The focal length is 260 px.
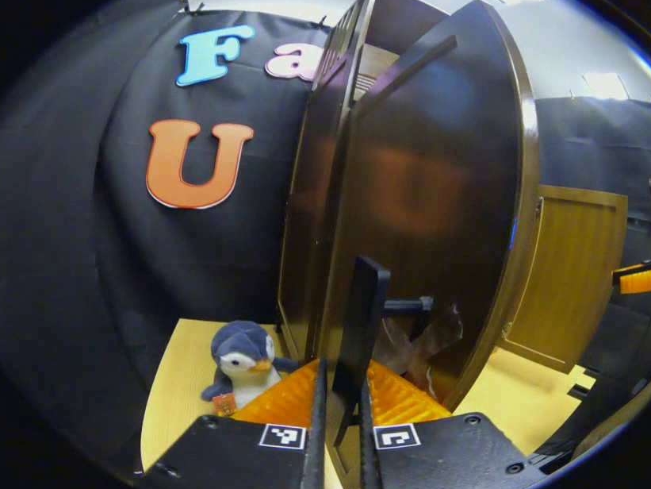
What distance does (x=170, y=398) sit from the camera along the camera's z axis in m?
0.329

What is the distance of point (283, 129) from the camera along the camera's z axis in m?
0.681

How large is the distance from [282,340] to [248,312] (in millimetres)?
195

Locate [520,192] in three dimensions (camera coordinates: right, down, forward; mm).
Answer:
(69, -22, 69)

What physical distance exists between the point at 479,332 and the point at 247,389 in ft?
1.194

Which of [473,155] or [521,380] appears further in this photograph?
[521,380]

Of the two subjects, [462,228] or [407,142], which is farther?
[407,142]

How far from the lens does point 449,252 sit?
0.107 meters

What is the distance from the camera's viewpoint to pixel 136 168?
20.83 inches

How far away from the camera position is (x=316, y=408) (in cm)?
8.2

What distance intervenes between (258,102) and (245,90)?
0.213ft

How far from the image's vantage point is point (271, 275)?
2.480ft

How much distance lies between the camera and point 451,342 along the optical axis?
95 mm

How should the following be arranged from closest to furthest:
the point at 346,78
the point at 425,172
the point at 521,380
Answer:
the point at 425,172 → the point at 346,78 → the point at 521,380

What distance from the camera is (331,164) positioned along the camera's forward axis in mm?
317

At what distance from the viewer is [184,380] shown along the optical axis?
15.77 inches

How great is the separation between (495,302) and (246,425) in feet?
0.338

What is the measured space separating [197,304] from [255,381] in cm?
47.1

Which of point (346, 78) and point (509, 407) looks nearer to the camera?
point (346, 78)

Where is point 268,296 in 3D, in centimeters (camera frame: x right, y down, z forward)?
(-18.1, 18.3, 76.6)

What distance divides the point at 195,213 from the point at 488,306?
0.711m

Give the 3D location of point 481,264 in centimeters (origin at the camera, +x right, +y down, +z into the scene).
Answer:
(6.2, 0.9, 8.7)

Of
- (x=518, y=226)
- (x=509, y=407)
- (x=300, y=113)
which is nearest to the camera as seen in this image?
(x=518, y=226)
